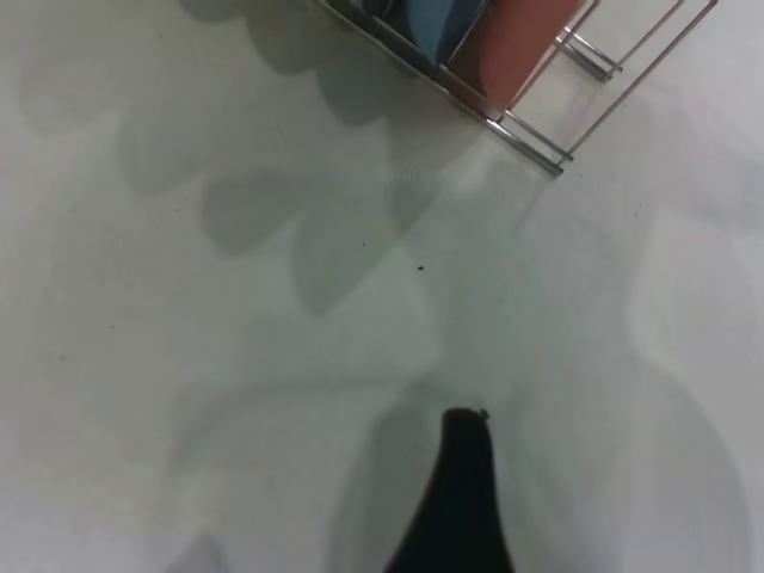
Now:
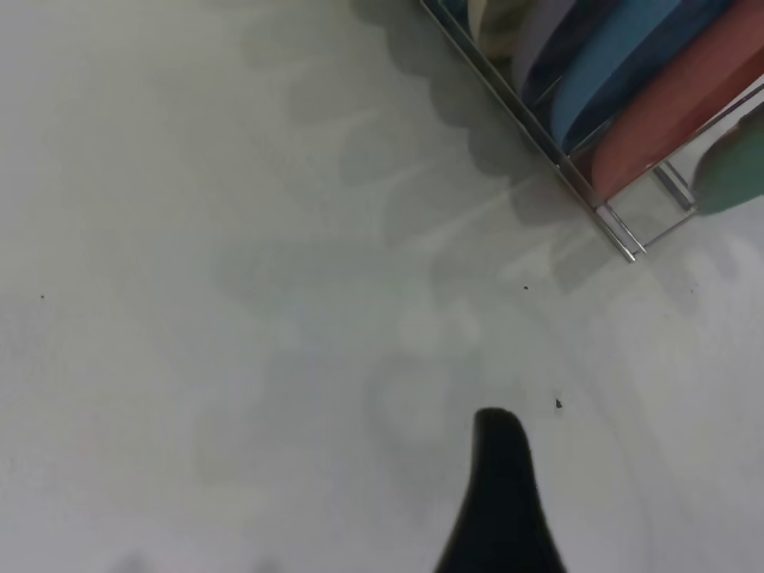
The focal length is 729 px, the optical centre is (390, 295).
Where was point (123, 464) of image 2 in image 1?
out of view
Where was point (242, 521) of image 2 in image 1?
out of view
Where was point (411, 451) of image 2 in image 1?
[289, 545]
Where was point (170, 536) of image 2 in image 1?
out of view
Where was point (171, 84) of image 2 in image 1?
out of view
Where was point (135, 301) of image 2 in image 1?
out of view
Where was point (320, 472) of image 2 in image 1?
out of view
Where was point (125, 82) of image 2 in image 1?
out of view
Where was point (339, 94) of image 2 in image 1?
[115, 62]
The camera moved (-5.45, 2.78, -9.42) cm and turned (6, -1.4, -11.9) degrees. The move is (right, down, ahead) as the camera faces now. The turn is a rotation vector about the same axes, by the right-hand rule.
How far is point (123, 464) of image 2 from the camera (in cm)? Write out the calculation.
Same point in image 1: out of view, so can't triangulate
Depth by eye ≈ 26.6 cm
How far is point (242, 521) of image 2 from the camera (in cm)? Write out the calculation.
Same point in image 1: out of view, so can't triangulate
Depth by eye ≈ 27.7 cm
